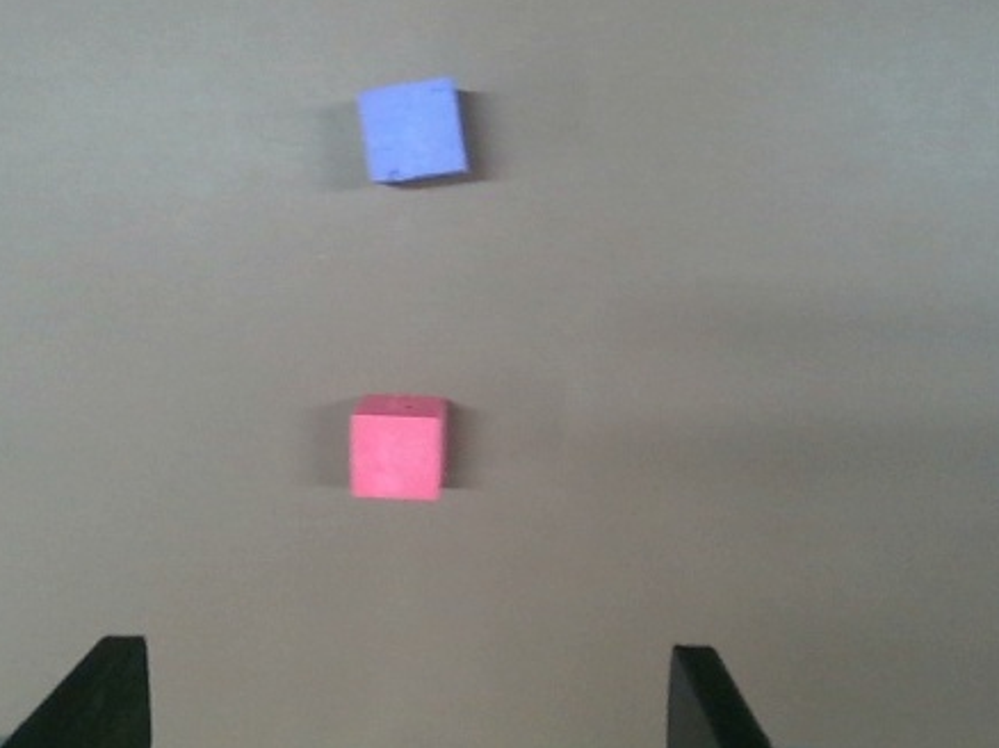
Question: For a two-finger grasp, how wide is the purple-blue block, in centimetres?
Answer: 6.2 cm.

Question: Could you estimate how far the purple-blue block is from the camera, in centimetres?
Answer: 56.6 cm.

